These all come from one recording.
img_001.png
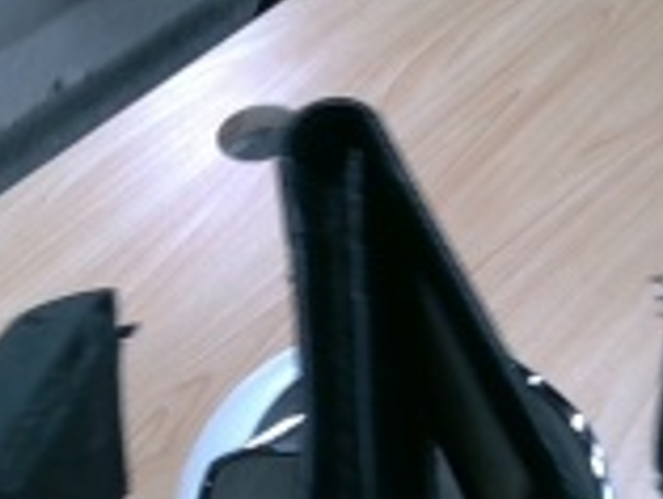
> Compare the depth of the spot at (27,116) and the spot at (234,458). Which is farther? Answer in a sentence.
Looking at the spot at (27,116) and the spot at (234,458), the one further back is the spot at (27,116).
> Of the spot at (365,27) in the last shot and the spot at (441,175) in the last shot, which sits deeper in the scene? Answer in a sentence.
Of the spot at (365,27) in the last shot and the spot at (441,175) in the last shot, the one sitting further away is the spot at (365,27) in the last shot.
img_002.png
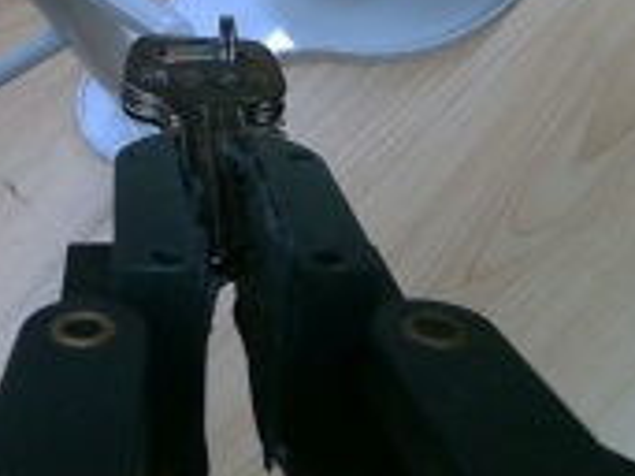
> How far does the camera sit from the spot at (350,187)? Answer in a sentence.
The spot at (350,187) appears at a camera distance of 14.3in.
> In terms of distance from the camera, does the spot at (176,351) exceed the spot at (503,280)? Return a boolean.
false
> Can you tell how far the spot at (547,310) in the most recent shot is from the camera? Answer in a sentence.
From the lens, the spot at (547,310) in the most recent shot is about 14.6in away.
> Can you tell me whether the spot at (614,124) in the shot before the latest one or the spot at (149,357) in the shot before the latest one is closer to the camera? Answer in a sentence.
Of the spot at (614,124) in the shot before the latest one and the spot at (149,357) in the shot before the latest one, the one in front from the camera's view is the spot at (149,357) in the shot before the latest one.
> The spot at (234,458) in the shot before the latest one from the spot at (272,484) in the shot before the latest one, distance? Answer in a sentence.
Measured point to point, the spot at (234,458) in the shot before the latest one and the spot at (272,484) in the shot before the latest one are 0.5in apart.
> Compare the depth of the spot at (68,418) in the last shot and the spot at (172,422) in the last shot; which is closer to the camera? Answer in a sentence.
In the comparison between the spot at (68,418) in the last shot and the spot at (172,422) in the last shot, the closer to the camera is the spot at (68,418) in the last shot.
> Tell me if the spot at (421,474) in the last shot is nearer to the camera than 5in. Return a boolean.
true
